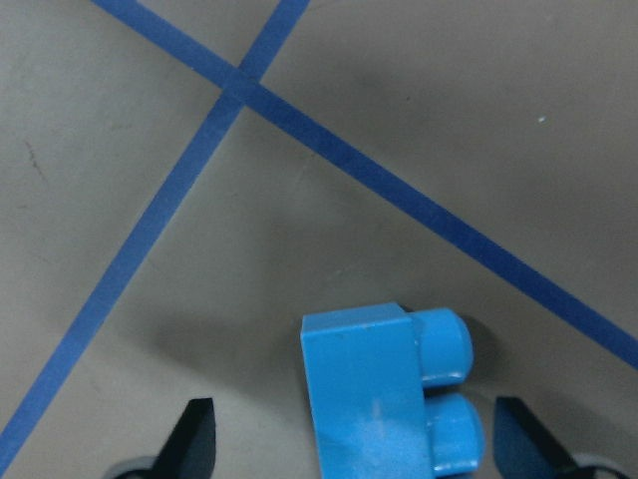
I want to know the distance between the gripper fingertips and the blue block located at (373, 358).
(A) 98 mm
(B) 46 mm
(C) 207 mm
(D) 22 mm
D
